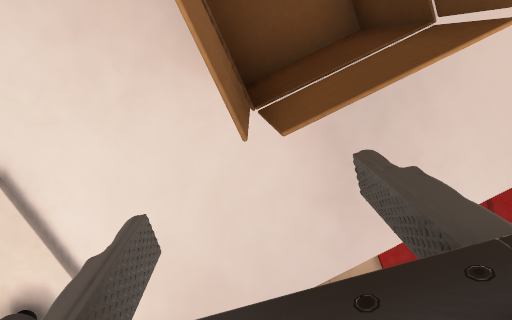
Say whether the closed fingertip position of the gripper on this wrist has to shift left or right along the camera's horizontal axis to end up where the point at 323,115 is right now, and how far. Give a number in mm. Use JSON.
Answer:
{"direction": "right", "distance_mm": 39}

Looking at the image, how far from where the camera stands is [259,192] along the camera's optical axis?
480 mm

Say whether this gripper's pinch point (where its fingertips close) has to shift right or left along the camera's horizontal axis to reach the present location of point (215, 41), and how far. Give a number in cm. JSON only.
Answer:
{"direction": "left", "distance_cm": 2.5}

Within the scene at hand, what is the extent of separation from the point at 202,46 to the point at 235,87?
2.23 inches

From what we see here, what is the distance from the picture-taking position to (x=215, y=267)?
1.649 feet

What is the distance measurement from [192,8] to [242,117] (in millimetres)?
66

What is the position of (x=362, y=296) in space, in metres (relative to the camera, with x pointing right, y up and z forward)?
(0.020, -0.025, 0.065)

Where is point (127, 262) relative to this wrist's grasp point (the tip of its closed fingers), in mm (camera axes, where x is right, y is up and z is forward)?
(-54, -20, -35)

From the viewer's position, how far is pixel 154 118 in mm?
427

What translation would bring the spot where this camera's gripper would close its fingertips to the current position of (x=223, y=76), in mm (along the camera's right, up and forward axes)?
(-18, 71, 18)

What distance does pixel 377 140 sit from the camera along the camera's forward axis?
48.8 centimetres

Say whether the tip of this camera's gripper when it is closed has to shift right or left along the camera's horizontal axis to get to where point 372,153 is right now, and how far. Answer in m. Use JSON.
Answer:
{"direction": "right", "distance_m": 0.057}

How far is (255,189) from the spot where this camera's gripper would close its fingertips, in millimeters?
294

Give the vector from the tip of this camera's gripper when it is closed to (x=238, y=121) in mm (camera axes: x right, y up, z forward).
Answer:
(-9, 44, 8)

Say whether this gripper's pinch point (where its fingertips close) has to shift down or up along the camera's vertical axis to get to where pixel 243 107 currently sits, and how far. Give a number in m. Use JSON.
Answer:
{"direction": "up", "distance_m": 0.058}

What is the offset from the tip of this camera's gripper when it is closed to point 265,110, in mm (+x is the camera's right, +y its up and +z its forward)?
(8, 60, 74)

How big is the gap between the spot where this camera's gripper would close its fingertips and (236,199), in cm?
29.6

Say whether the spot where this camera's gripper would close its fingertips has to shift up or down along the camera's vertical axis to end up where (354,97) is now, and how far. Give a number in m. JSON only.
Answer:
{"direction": "up", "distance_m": 0.059}

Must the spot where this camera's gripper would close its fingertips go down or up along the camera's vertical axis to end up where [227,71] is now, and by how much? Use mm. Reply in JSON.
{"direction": "up", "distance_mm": 80}

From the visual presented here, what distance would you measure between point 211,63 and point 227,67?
53mm
